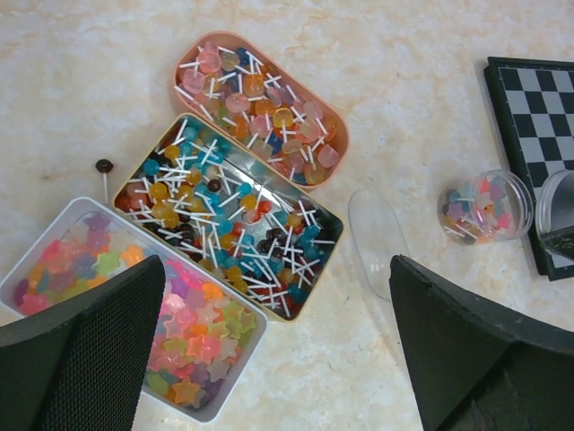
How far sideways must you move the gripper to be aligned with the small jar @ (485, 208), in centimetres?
24.1cm right, roughly.
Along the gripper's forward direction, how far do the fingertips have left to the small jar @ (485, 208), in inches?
8.4in.
